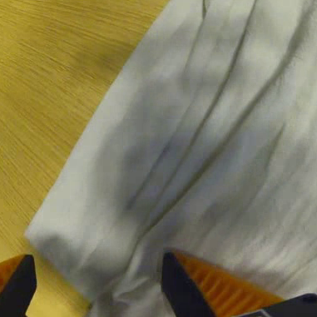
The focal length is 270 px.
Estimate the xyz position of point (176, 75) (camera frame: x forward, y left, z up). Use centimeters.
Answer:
(15.6, -1.2, 5.7)

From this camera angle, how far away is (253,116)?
13.6 centimetres

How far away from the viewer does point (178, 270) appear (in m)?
0.129

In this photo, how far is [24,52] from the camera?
21.2cm

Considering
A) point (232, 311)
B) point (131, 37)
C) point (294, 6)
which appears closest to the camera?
point (232, 311)

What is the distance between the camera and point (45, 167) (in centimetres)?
19.6

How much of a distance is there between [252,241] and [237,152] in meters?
0.056

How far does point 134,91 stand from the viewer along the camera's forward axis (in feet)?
0.543

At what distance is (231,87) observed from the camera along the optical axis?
0.460ft

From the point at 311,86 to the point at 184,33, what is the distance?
0.287 feet

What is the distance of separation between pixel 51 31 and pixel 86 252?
215mm

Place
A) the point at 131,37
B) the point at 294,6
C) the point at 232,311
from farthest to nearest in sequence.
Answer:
1. the point at 131,37
2. the point at 294,6
3. the point at 232,311

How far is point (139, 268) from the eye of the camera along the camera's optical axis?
6.20 inches

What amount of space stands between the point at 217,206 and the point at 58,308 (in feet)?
0.563

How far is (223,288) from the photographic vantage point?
103mm

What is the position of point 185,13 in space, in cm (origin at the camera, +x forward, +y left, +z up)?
(15.4, -2.3, 10.8)

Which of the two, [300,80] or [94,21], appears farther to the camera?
[94,21]

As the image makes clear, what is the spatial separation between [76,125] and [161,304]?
6.06 inches

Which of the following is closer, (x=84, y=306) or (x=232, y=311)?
(x=232, y=311)

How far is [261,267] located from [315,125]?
0.091 meters

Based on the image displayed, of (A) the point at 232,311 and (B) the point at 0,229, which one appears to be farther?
(B) the point at 0,229

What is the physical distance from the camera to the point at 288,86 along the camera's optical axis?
0.130 meters

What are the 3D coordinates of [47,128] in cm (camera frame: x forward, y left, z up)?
(19.8, 8.8, 2.7)
